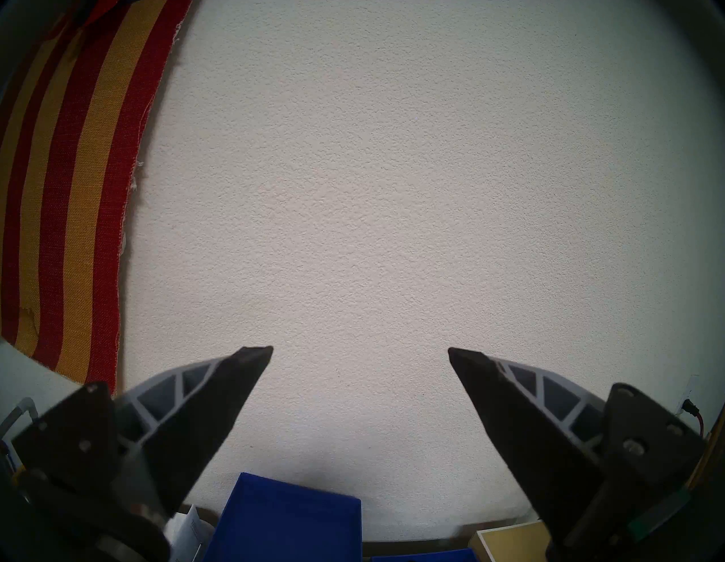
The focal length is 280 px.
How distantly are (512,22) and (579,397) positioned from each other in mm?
402

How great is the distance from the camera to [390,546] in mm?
414

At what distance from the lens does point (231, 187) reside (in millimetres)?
268

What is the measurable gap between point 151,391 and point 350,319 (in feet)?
0.828

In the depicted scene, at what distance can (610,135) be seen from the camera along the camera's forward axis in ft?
0.978

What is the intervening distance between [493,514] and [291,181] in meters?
0.630

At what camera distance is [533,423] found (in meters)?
0.065

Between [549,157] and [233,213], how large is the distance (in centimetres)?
36.2

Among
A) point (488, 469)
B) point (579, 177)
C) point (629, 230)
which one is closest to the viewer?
point (579, 177)

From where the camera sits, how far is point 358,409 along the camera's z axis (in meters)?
0.340

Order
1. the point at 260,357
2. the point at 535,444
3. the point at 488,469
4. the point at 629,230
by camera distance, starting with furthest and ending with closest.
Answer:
the point at 488,469 → the point at 629,230 → the point at 260,357 → the point at 535,444

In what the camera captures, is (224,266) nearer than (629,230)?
Yes

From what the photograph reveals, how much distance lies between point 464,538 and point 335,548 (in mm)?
310

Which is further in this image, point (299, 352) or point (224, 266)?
point (299, 352)

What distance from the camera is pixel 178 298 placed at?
11.27 inches

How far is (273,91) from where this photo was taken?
25.2cm

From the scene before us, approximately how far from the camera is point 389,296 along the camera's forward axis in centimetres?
31.2

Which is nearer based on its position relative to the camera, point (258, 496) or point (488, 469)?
point (258, 496)

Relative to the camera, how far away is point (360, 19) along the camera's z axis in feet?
0.796

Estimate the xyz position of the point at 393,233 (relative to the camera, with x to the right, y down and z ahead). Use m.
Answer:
(0.034, -0.052, 0.297)

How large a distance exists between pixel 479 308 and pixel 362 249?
0.159 metres

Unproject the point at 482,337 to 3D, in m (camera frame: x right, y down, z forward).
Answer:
(0.151, 0.071, 0.338)

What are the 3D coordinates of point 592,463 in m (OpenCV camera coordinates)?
(0.047, 0.038, 0.045)
